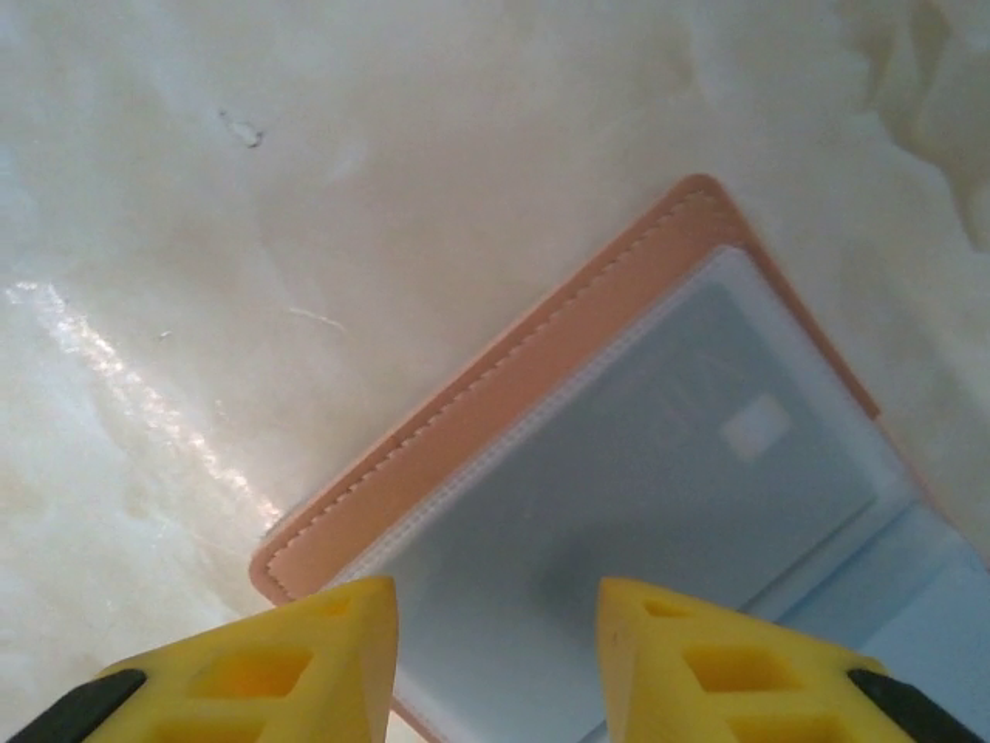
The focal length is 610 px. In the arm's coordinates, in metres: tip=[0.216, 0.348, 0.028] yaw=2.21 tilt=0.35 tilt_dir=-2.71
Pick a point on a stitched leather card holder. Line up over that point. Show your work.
Stitched leather card holder: at (511, 372)
Where the gripper would land: (493, 577)
Error right in the image ≈ 0.003 m
Error up in the image ≈ 0.035 m
Image right, in the arm's axes = (cos(yaw), sin(yaw)) = (cos(2.21), sin(2.21)) = (-0.597, 0.803)
Image up, in the arm's axes = (-sin(yaw), cos(yaw)) = (-0.803, -0.597)
Move = error right · image right + error up · image up = 0.003 · (-0.597, 0.803) + 0.035 · (-0.803, -0.597) = (-0.030, -0.018) m
New position = tip + move = (0.216, 0.348) + (-0.030, -0.018) = (0.186, 0.330) m
Distance to move = √((-0.030)² + (-0.018)²) = 0.035 m
Already lined up (within 0.02 m)? 0.035 ≥ 0.02, so no
